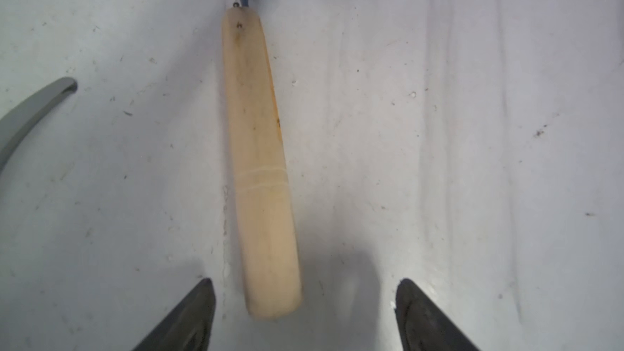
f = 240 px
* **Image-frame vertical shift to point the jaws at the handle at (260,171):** Up.
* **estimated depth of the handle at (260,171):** 4in.
